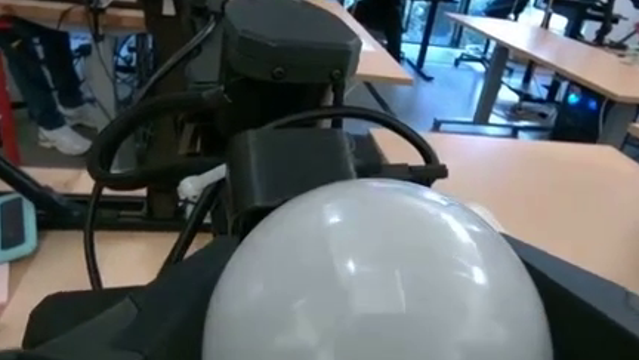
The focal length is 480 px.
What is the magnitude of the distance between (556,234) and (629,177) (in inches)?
20.37

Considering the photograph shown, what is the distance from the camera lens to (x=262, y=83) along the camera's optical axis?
0.697 feet

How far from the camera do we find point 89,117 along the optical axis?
9.095 feet

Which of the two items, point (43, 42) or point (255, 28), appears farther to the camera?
point (43, 42)

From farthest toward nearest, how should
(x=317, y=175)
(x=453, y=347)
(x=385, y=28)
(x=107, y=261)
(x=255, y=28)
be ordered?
(x=385, y=28) → (x=107, y=261) → (x=255, y=28) → (x=317, y=175) → (x=453, y=347)

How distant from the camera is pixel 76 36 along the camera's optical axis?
96.63 inches

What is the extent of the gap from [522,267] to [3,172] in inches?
30.52

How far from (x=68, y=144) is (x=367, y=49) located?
170.3 cm

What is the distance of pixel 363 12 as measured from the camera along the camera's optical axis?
4.495 m

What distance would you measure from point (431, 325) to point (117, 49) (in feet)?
9.019

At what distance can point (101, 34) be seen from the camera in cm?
225.6

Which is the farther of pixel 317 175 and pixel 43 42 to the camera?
pixel 43 42

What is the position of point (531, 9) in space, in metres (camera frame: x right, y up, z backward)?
(1.978, 1.585, -4.394)

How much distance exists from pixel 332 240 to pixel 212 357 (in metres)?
0.026

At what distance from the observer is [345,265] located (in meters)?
0.072

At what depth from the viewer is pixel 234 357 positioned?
0.071 m

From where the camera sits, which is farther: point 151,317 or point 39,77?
point 39,77

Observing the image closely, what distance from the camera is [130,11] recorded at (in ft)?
7.541

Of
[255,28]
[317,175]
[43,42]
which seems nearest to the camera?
[317,175]

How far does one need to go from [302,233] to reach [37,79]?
2.814 metres

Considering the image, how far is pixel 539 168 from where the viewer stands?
1220 mm

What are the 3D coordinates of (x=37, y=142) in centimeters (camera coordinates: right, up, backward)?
(-154.7, 20.3, -266.2)

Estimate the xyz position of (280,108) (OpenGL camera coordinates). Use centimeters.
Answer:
(-1.8, 3.2, -21.9)
